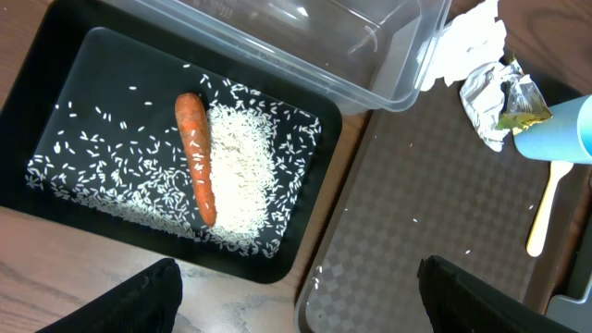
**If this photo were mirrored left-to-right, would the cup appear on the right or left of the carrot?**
left

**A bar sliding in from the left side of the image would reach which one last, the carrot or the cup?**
the cup

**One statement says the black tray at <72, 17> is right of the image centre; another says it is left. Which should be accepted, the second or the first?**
the second

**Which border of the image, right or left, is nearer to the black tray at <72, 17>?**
left

